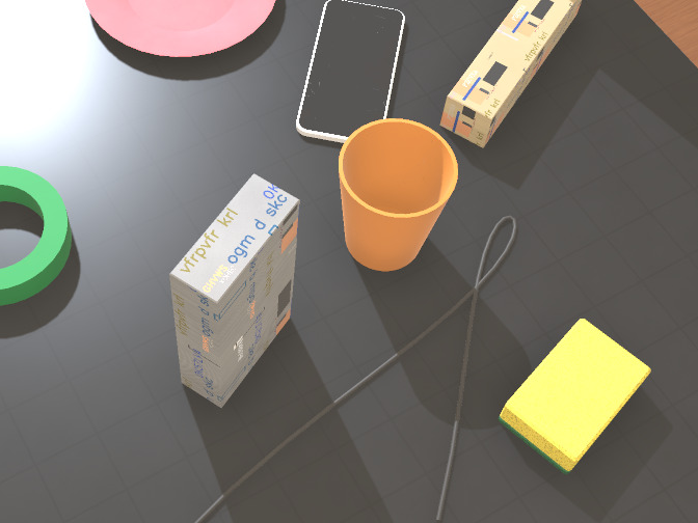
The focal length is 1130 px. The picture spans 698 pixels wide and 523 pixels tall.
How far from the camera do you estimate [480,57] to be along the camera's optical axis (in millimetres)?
945

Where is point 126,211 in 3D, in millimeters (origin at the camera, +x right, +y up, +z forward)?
(-176, 40, 890)

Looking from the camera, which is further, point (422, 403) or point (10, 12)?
point (10, 12)

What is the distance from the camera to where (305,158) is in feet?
3.05

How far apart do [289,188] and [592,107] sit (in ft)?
0.91

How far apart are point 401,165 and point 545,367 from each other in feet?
0.61

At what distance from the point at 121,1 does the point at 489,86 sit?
0.33 metres

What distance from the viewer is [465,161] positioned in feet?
3.09

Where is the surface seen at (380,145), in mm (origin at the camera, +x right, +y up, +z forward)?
(24, 87, 850)

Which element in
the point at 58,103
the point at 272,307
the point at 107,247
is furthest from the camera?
the point at 58,103

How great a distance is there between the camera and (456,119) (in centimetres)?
93.9

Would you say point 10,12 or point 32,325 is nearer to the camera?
point 32,325

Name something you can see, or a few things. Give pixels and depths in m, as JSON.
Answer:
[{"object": "sponge", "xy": [573, 395], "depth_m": 0.810}, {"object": "phone", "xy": [350, 70], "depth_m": 0.969}, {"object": "box", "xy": [235, 288], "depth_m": 0.690}]

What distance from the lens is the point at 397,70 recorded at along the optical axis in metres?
0.98

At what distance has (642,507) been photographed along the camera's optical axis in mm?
804

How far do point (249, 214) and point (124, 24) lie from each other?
34.4cm

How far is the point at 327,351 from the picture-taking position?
2.770ft

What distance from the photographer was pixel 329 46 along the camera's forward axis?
980mm
